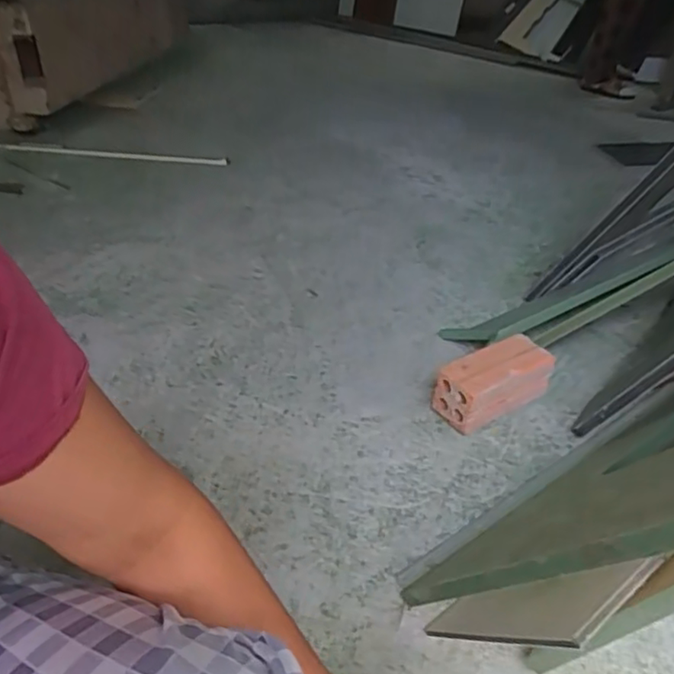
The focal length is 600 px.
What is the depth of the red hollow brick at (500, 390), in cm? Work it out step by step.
Opposite edges: (435, 411), (548, 351)
Real span: about 18.8 cm
Apparent span = sqrt((548 - 435)^2 + (411 - 351)^2) = 128 px
Distance = focal length * real span / apparent span = 600 * 18.8 / 128 = 88.1 cm
